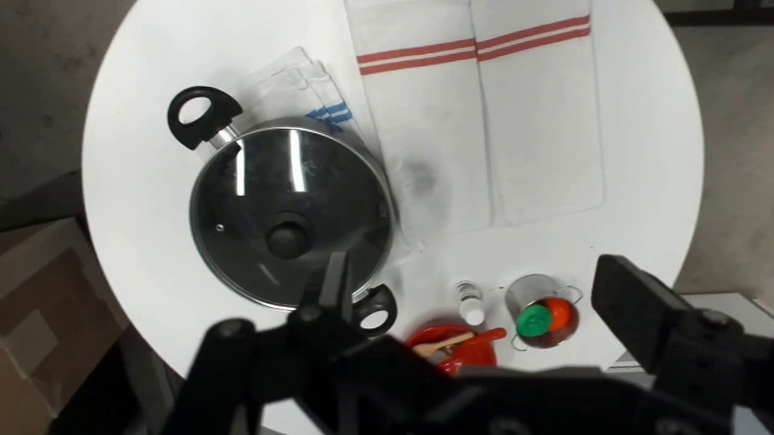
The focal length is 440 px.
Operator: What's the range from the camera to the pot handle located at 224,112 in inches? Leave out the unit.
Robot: 19
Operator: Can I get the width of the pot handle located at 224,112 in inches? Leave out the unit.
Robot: 3
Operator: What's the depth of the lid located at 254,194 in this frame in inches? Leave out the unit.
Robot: 20
